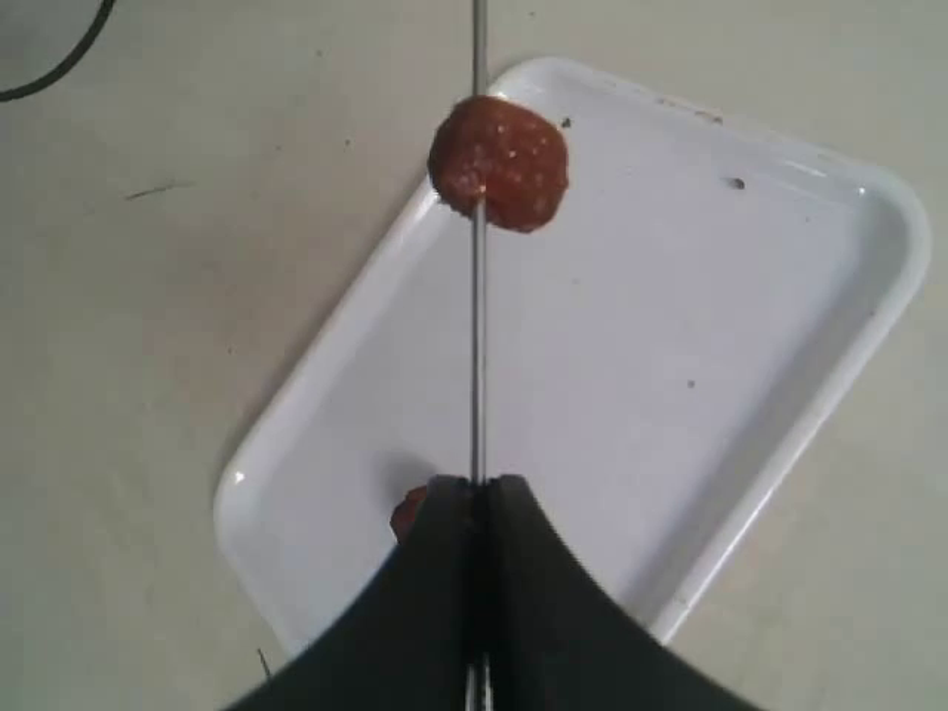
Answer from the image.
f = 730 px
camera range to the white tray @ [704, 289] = 25.7 centimeters
